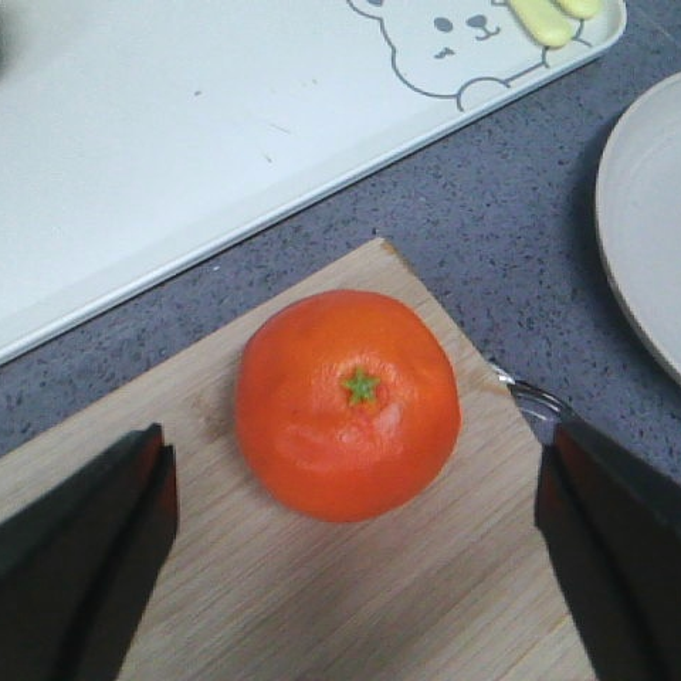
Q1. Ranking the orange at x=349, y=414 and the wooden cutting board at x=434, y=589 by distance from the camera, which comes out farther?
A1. wooden cutting board

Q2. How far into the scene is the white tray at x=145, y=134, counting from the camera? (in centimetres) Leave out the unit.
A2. 30.8

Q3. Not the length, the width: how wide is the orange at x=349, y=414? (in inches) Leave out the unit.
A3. 2.7

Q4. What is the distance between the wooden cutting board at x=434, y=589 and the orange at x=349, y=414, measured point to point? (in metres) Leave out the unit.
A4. 0.075

